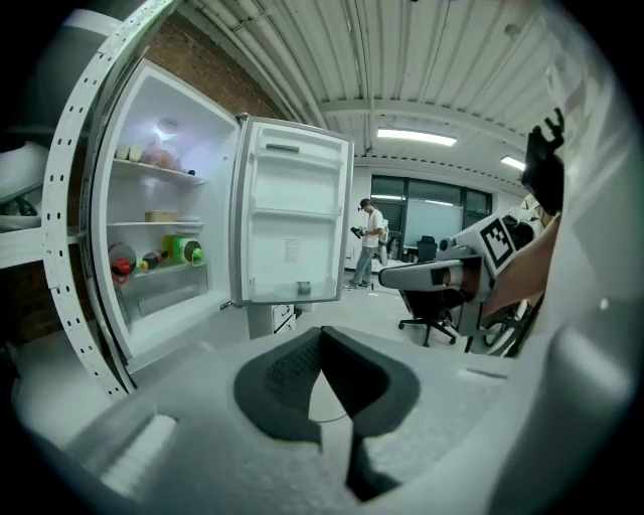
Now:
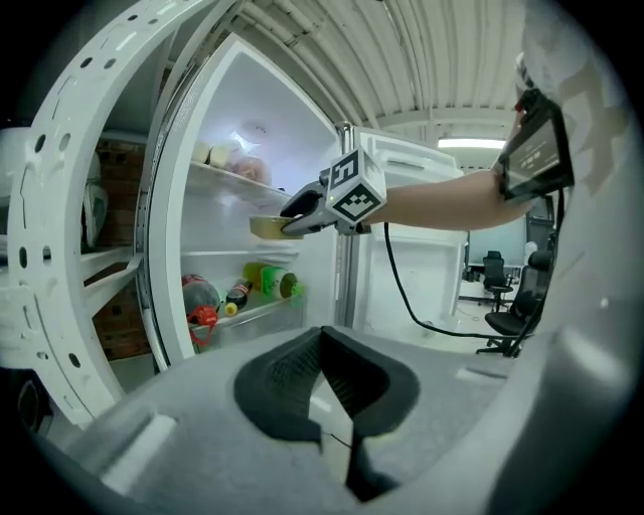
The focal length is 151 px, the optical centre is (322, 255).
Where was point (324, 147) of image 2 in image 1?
[226, 135]
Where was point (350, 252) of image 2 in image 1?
[235, 222]
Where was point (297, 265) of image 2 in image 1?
[202, 235]
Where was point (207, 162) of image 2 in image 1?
[127, 158]
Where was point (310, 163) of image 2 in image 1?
[215, 148]
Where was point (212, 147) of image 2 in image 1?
[131, 147]
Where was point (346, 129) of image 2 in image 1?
[244, 119]
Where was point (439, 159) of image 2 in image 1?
[326, 144]
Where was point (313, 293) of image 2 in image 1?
[214, 257]
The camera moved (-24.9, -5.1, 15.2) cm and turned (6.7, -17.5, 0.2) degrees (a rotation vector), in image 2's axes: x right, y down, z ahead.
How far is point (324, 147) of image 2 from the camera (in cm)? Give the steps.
In image 1: (226, 135)
Lens distortion: too large to triangulate
Depth by eye ≈ 50.0 cm
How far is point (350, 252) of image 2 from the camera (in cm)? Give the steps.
In image 1: (235, 222)
Lens distortion: too large to triangulate
Depth by eye ≈ 47.6 cm
